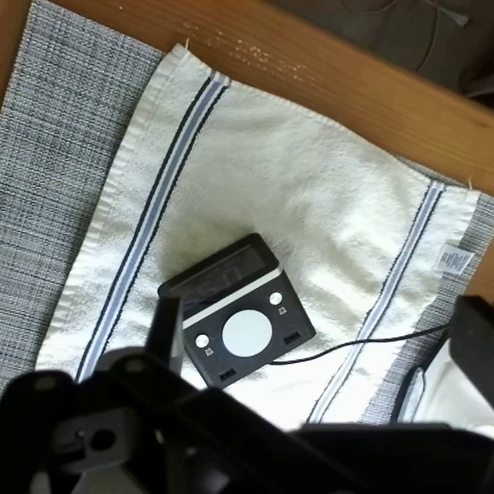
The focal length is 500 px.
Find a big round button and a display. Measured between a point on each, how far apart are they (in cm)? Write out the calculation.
Big round button: pixel (248, 333), depth ≈ 40.0 cm
Display: pixel (223, 275), depth ≈ 41.1 cm
Difference in the image plane ≈ 4.9 cm
Depth difference = 41.1 − 40.0 = 1.1 cm
Distance = √(difference in the image plane² + depth difference²) = √(4.9² + 1.1²) = 5.0 cm
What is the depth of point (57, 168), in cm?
40.2
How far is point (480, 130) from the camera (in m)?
0.455
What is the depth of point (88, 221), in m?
0.417
